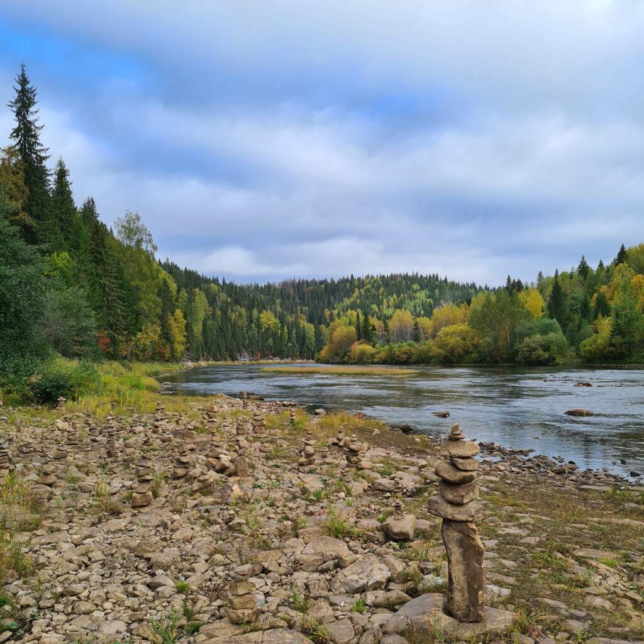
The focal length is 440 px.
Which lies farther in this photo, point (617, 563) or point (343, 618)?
point (617, 563)

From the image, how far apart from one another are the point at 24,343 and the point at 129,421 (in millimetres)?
10169

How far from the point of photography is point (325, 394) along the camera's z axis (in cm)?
4225

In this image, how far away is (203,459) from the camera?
12.0 metres

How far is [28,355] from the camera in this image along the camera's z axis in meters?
22.7

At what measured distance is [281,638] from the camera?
4.55 metres

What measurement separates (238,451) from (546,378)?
49168 millimetres

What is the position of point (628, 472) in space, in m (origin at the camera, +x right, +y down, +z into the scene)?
(10.56, 5.19, 15.14)

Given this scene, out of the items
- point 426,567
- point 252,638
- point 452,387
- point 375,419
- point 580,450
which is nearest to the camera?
point 252,638

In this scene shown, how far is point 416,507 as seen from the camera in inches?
358

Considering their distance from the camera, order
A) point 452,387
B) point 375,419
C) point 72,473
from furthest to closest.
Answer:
point 452,387, point 375,419, point 72,473

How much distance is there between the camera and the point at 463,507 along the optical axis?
4.89 meters

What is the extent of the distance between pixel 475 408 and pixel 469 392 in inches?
393

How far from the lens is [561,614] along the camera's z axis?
4789 mm

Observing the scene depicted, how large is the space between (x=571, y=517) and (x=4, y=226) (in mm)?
26820

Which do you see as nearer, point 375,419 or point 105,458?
point 105,458

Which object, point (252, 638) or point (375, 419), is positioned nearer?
point (252, 638)

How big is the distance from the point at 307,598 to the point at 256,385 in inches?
1890

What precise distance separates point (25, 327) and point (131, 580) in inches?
880

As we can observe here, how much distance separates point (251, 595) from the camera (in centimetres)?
527

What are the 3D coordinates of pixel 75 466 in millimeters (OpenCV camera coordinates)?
(-6214, 3633, 11062)

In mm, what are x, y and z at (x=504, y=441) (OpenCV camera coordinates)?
(8614, 5619, 20719)

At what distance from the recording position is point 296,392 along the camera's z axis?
45.3 meters
